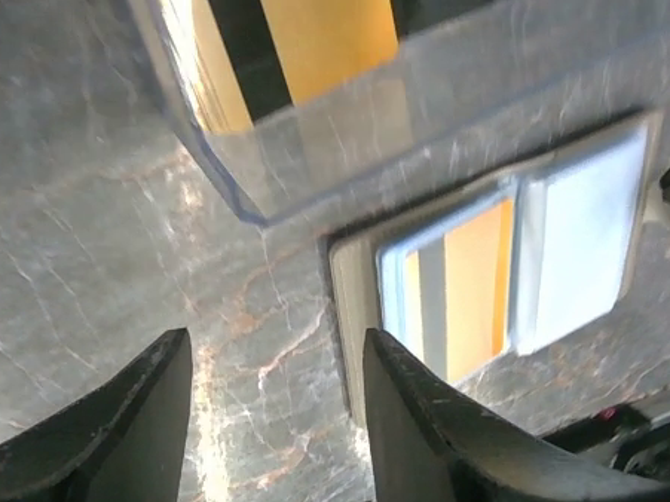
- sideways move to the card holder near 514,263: right by 9.8 centimetres
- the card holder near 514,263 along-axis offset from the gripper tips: 9.0 centimetres
